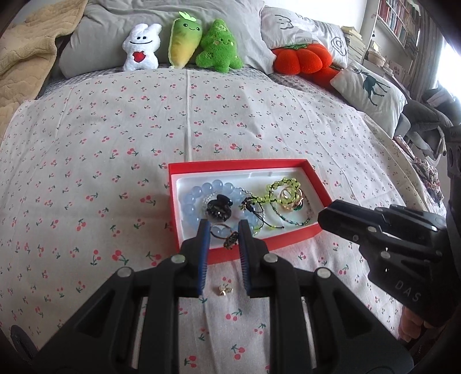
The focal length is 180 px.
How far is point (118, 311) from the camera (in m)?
0.042
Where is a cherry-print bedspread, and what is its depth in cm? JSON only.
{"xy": [87, 153], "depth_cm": 21.4}
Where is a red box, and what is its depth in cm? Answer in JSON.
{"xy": [218, 255], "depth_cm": 14.6}
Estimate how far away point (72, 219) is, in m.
0.152
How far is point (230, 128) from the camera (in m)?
0.310
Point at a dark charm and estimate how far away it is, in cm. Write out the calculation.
Pixel: (218, 208)
Endpoints: (209, 202), (231, 212)
Span in the image = √((231 − 209)² + (212 − 202)²) = 24 px
True span ≈ 2.3 cm
Distance from the camera = focal length × true span / span in the image = 180 × 2.3 / 24 = 17.2 cm
